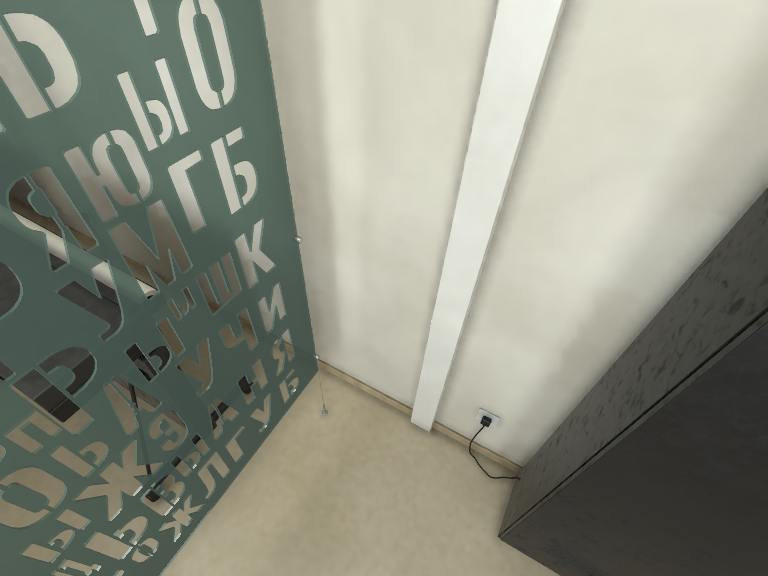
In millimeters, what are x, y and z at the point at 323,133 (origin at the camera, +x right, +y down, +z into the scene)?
(-159, -407, 1066)

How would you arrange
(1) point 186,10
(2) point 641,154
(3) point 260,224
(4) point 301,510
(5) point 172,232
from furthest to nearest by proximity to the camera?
(5) point 172,232, (4) point 301,510, (3) point 260,224, (1) point 186,10, (2) point 641,154

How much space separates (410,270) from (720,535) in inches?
36.64

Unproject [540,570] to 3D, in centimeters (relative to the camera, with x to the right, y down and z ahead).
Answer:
(57.9, 104.6, 150.0)

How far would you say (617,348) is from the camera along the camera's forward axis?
104.6 centimetres

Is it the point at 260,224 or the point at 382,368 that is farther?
the point at 382,368

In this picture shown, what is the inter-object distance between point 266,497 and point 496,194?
1469 millimetres

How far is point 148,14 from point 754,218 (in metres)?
1.459

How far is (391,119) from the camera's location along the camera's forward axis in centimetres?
94.0

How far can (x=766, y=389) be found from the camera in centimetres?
57.3

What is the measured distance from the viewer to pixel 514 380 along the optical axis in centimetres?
134.5

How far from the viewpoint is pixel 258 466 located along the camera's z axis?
1.704m

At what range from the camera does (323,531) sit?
155.5 centimetres

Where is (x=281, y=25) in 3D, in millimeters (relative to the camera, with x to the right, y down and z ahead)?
(-233, -598, 923)

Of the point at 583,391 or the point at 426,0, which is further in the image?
the point at 583,391

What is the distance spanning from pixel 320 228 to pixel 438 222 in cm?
44.0

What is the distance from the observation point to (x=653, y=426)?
0.731 metres

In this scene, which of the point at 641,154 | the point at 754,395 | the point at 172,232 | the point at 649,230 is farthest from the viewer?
the point at 172,232

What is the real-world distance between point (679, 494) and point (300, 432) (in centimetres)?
140.4

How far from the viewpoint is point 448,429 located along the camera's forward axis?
1.788 meters

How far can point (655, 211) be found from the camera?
78.5cm

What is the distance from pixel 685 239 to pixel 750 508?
1.670 ft
